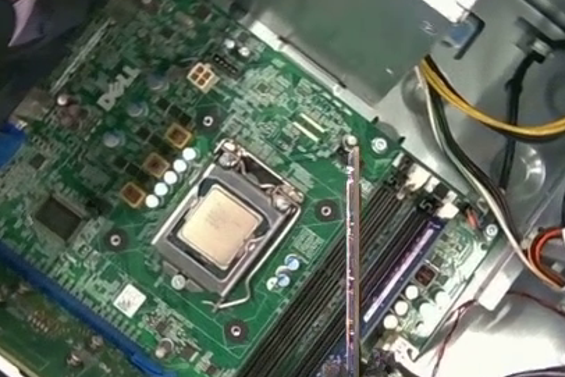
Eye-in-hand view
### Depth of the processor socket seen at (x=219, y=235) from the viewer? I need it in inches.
Approximately 10.7 in

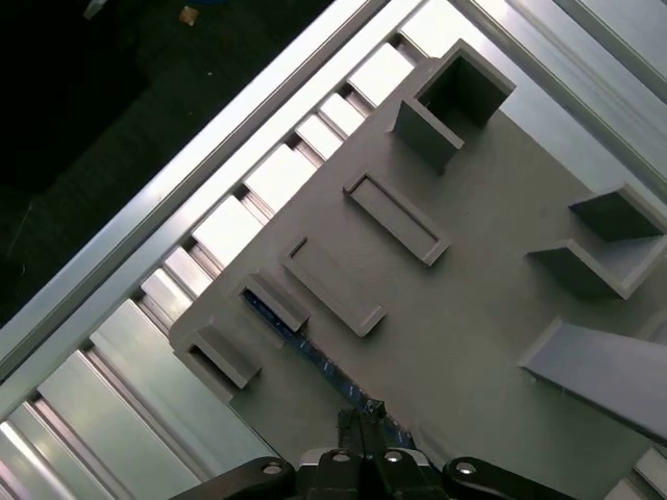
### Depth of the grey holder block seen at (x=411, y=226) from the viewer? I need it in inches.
Approximately 8.0 in

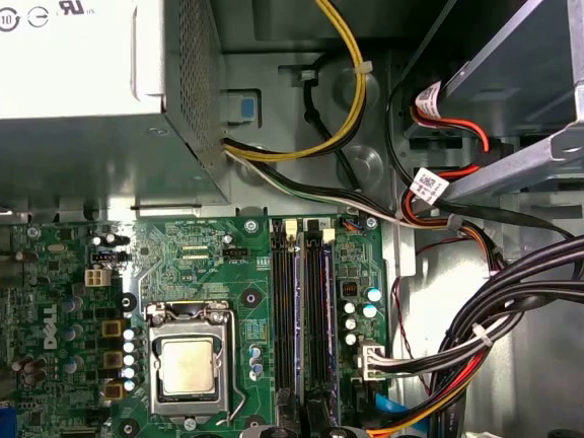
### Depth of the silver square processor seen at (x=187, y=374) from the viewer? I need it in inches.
Approximately 9.2 in

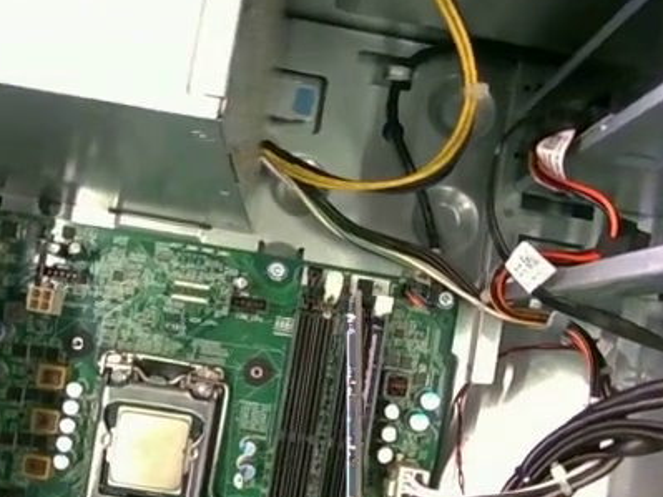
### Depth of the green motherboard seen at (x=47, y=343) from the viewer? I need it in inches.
Approximately 10.7 in

